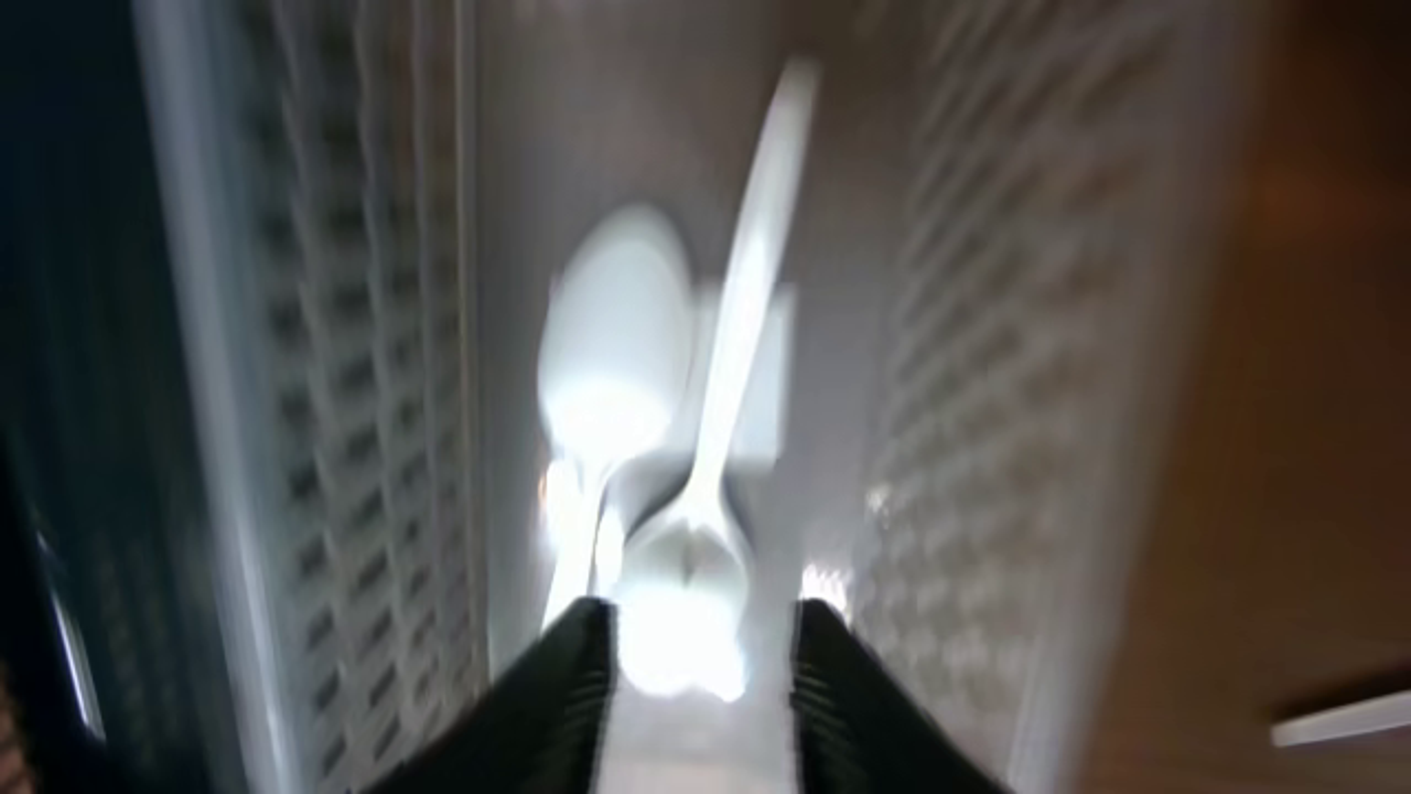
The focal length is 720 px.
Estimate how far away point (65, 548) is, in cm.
20.0
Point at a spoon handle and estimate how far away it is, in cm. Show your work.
Position in the image: (772, 188)
Opposite edges: (696, 495), (804, 60)
Span in the image = √((804 - 696)² + (495 - 60)²) = 448 px
True span ≈ 10.8 cm
Distance from the camera = focal length · true span / span in the image = 720 · 10.8 / 448 = 17.4 cm
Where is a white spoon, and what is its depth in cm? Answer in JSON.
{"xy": [688, 550], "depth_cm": 19.1}
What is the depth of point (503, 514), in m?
0.194
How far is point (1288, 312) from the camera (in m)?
0.177
